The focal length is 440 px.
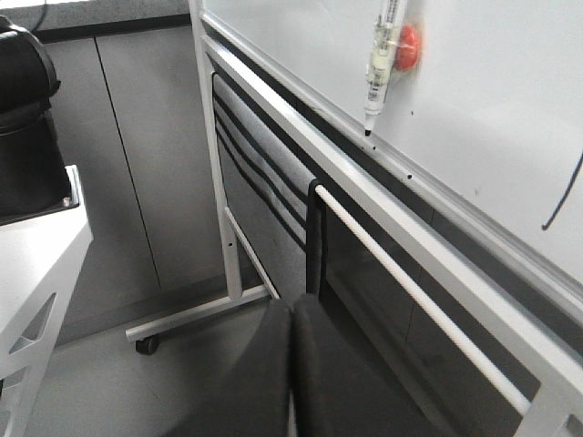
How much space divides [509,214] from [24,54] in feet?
1.280

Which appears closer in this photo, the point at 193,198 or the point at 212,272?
the point at 193,198

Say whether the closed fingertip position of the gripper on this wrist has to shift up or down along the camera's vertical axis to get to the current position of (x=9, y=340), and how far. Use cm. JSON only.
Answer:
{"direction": "down", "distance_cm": 8.2}

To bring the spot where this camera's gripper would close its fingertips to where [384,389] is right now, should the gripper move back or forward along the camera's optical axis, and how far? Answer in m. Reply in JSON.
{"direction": "back", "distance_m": 0.045}

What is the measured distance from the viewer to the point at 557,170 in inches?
8.71

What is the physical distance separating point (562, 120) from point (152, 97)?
830mm

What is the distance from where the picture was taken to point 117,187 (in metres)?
1.001

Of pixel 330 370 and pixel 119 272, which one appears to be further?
pixel 119 272

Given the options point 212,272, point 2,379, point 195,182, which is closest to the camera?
point 2,379

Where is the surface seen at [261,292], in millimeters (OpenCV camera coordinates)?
(-96, 243, 1290)

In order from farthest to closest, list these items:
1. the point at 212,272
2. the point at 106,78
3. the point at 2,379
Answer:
the point at 212,272 > the point at 106,78 > the point at 2,379

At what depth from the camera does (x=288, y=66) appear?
1.609 feet

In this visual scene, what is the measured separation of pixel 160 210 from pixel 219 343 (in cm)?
42.9

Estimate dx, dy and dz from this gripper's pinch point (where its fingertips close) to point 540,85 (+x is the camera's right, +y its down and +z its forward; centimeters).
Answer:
(11.9, -9.2, 10.2)

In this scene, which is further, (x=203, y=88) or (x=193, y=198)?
(x=193, y=198)

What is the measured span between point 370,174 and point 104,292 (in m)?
0.995

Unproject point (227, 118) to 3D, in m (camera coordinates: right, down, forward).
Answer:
(-0.116, -0.154, 0.762)

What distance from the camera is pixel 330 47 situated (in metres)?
0.397

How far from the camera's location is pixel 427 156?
0.309 m

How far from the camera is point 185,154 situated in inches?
39.47

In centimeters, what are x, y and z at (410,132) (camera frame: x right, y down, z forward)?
(8.3, -5.5, 32.0)

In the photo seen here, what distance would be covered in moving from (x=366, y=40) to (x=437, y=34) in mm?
80

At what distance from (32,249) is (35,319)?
6.6 centimetres

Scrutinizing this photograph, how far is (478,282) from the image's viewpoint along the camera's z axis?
11.49 inches

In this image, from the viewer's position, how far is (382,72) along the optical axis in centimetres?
29.7

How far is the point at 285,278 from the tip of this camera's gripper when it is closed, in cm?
58.0

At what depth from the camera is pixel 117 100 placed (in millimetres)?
889
